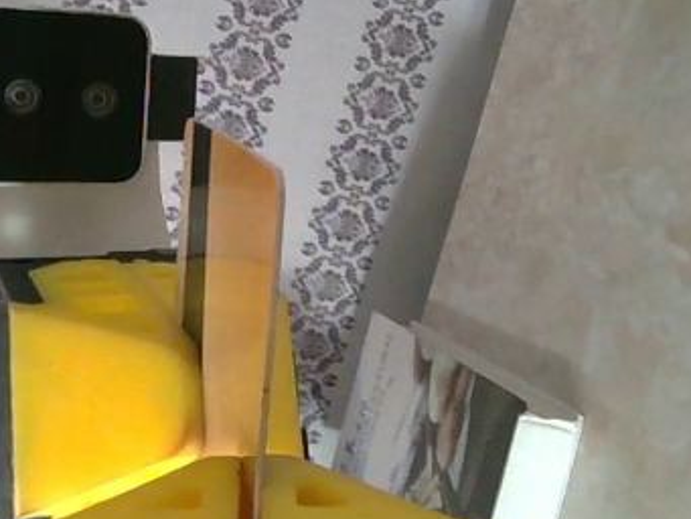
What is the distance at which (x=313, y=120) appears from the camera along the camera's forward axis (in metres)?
0.736

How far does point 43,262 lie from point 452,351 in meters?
0.451

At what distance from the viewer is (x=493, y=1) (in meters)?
0.756

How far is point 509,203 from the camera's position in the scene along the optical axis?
61.8 centimetres

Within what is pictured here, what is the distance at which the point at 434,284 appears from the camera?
0.713m

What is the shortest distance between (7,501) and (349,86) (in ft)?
2.115

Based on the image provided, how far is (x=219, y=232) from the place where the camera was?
0.105m

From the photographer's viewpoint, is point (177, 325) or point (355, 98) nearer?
point (177, 325)

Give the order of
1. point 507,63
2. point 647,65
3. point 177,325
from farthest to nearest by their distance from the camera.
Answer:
point 507,63, point 647,65, point 177,325

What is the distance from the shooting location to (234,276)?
0.321 feet

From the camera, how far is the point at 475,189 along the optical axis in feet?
2.236

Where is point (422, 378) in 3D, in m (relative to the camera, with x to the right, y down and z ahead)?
(0.053, 0.084, 0.591)

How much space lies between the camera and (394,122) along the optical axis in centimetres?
75.6

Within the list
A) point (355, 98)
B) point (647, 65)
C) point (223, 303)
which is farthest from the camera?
point (355, 98)

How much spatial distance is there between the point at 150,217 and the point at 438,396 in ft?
1.266

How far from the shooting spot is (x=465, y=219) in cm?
68.5

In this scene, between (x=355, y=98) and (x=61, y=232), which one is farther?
(x=355, y=98)

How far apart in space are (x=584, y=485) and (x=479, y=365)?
11.3 cm

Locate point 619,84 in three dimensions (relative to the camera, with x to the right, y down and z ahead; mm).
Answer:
(170, -110, 515)

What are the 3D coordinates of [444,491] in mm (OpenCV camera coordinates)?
(60, 144, 521)

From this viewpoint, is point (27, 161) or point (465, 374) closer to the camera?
point (27, 161)

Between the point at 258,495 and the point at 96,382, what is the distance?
0.050 meters

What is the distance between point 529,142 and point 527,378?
178 millimetres
